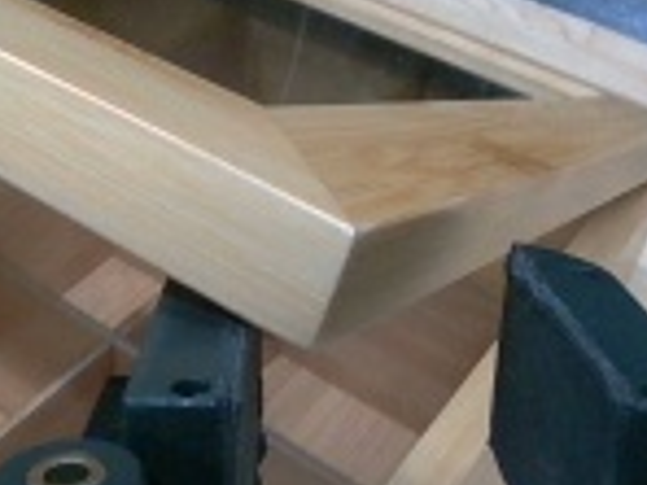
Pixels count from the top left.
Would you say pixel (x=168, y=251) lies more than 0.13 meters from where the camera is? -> no
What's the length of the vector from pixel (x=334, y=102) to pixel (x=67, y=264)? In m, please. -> 0.102
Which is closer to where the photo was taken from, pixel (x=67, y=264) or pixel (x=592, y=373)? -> pixel (x=592, y=373)
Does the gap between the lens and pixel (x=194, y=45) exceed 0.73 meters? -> no
